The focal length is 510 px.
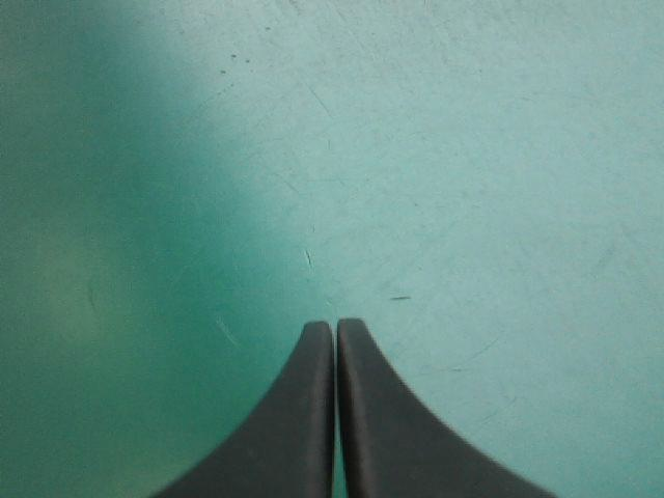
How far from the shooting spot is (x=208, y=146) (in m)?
0.297

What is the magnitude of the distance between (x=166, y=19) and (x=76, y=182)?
12.7 centimetres

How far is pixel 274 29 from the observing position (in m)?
0.329

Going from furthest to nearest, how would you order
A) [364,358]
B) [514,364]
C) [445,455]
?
[514,364], [364,358], [445,455]

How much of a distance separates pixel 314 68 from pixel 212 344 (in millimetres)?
173

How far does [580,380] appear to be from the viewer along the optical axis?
8.93 inches

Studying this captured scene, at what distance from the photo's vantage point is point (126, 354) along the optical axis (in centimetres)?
25.1

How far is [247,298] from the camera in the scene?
0.256 meters

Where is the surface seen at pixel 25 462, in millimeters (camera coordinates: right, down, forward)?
(-137, 108, 234)

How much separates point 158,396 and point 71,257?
9.2cm

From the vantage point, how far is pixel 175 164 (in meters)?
0.294

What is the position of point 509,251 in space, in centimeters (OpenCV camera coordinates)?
(9.0, 1.4, 25.4)

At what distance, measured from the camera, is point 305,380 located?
89 mm

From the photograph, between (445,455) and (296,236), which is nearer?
(445,455)

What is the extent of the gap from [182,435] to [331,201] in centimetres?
13.3

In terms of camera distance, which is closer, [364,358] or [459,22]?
[364,358]

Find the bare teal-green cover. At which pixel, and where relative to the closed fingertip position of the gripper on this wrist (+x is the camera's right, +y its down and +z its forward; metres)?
[467,155], offset (0.074, -0.069, 0.158)

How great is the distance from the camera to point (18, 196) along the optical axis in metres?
0.295
